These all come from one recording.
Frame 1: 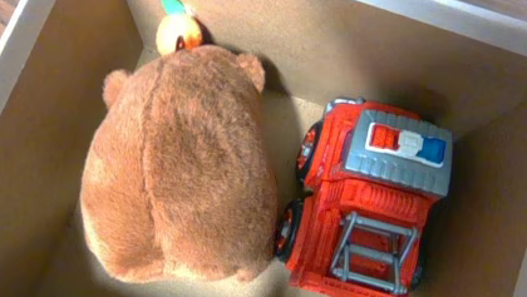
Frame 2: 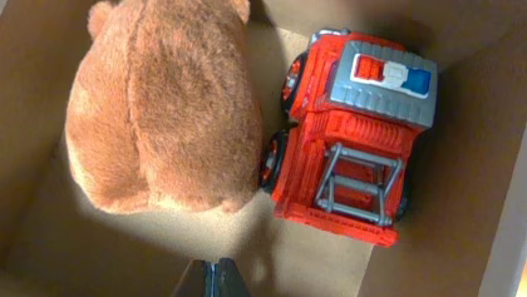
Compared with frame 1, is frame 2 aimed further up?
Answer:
No
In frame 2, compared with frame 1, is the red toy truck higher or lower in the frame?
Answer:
Higher
